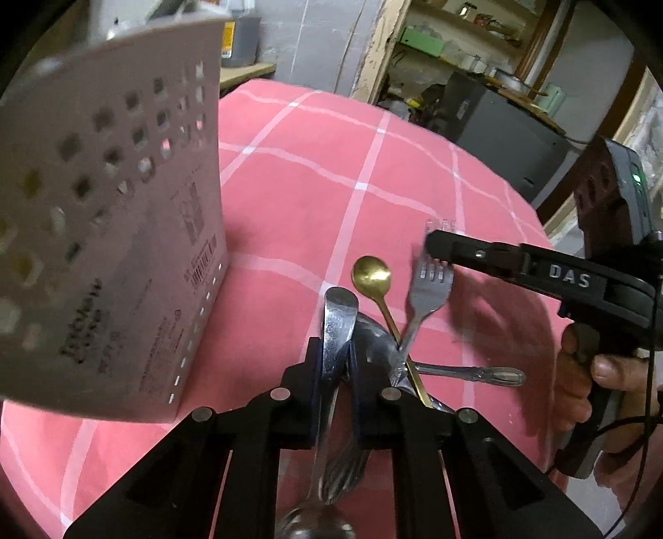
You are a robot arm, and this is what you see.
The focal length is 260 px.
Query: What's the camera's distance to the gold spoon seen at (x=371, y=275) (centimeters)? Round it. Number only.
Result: 16
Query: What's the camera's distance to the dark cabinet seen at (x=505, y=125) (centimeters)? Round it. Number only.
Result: 64
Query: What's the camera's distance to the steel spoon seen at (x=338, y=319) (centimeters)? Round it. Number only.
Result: 12
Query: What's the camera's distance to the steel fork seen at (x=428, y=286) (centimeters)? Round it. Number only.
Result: 16
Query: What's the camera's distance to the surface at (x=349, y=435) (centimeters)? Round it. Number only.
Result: 11
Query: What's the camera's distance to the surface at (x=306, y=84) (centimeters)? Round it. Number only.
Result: 48
